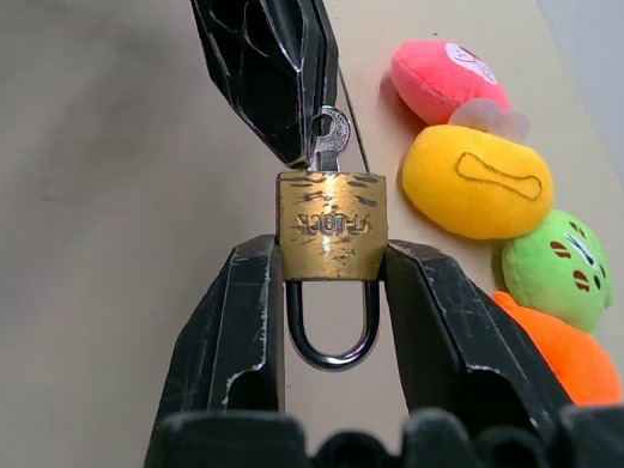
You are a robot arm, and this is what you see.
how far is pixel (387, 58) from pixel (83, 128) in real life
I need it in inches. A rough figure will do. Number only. 10
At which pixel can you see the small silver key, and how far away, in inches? (329, 135), 5 inches
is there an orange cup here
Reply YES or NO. NO.
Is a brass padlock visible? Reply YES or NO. YES.
